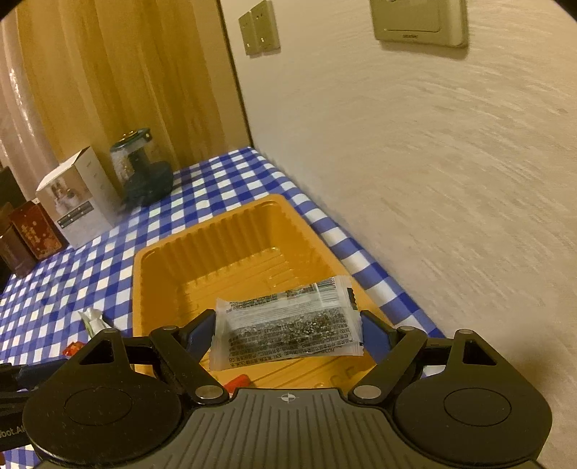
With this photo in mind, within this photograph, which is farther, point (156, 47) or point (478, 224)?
point (156, 47)

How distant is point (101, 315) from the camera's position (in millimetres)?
332

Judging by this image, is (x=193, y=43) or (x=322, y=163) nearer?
(x=322, y=163)

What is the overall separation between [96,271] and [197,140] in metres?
0.40

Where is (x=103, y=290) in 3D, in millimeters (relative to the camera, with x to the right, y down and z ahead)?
(-313, 69, 375)

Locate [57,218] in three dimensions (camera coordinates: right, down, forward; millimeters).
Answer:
(-520, -70, 439)

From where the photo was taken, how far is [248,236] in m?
0.35

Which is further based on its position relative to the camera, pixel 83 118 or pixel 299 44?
pixel 83 118

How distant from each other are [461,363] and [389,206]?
213mm

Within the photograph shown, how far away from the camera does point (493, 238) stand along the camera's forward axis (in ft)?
0.47

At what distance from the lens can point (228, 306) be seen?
13.6cm

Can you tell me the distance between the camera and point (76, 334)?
310mm

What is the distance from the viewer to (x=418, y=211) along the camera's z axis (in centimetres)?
21.5

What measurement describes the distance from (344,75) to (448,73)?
0.12 meters

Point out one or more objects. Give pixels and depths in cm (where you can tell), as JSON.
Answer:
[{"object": "orange tray", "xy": [159, 253], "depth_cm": 32.2}, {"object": "clear snack packet", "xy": [289, 325]}]

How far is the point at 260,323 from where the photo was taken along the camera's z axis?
0.415ft

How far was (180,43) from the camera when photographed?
0.45 meters

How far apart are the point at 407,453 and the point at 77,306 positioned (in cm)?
51.1
